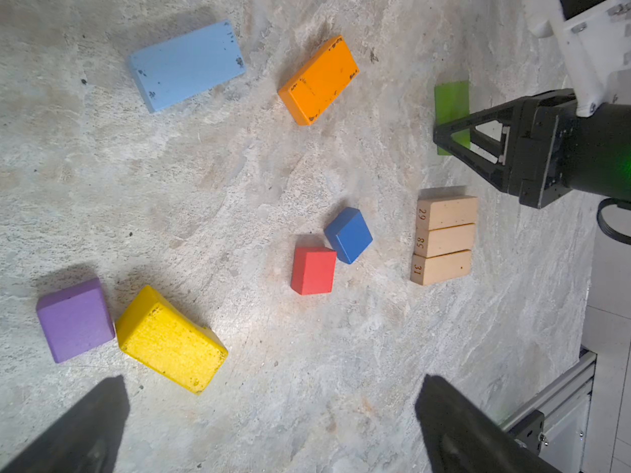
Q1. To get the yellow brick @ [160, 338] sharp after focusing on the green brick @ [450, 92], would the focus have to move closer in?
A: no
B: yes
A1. B

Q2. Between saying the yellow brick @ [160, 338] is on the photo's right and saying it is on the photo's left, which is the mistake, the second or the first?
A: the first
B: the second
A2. A

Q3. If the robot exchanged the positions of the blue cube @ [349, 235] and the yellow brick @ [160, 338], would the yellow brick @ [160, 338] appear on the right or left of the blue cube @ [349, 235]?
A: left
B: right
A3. B

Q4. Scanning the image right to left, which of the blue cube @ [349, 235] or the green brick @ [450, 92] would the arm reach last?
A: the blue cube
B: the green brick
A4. A

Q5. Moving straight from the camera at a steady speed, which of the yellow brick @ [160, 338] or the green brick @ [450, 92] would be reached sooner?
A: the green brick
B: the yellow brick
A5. B

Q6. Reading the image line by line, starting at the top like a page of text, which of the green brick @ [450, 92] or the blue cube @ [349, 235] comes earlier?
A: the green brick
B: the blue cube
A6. A

